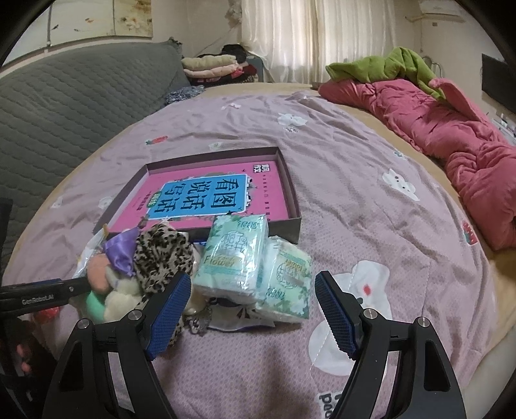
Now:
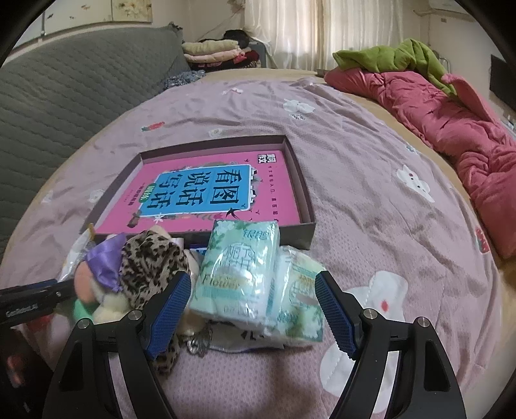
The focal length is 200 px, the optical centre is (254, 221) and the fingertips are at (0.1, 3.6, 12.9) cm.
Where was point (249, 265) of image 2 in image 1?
[242, 248]
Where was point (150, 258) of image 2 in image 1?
[161, 246]
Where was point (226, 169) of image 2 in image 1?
[225, 178]
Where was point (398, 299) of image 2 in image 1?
[381, 284]
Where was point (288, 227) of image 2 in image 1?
[277, 222]
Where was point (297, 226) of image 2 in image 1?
[285, 221]
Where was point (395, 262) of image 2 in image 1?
[377, 252]
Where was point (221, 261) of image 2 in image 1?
[219, 245]
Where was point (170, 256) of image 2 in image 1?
[177, 244]
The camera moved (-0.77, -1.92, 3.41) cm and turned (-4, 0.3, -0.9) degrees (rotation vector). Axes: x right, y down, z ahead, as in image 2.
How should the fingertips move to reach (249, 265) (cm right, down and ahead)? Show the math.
Match in image 1: (242, 248)
Lens distortion: small
Corrected for the turn = (242, 248) rotated by (4, -0.3, 0.9) degrees = (241, 234)
Shift in y = 234 - 265 = -31 px
Pixels from centre = 234 - 221 = 13 px
Depth = (focal length · move down - pixels from centre · move ahead) / shift = (200 · (-1.92) - 13 · 3.41) / (-31) = (-384 - 44.33) / (-31) = -428.33 / (-31) = 13.8 cm
Right of the camera = (x - centre x) · depth / focal length = (249 - 254) · 13.8 / 200 = -0.3 cm
Down from the camera = (y - centre y) · depth / focal length = (265 - 221) · 13.8 / 200 = 3.0 cm
Offset = (right, down, depth) - fingertips = (-0.3, 3.0, 13.8) - (0.1, 3.6, 12.9) = (-0.4, -0.6, 0.9) cm
Is that point where the fingertips would close? maybe
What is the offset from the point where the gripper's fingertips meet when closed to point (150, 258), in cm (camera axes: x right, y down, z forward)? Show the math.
Match in image 1: (161, 246)
Lens distortion: too large to triangulate
Depth by eye ≈ 13.5 cm
Right of the camera ≈ -7.9 cm
Down from the camera ≈ 2.8 cm
Offset = (right, down, depth) - fingertips = (-7.9, 2.8, 13.5) - (0.1, 3.6, 12.9) = (-8.0, -0.8, 0.6) cm
Is that point where the fingertips would close? no
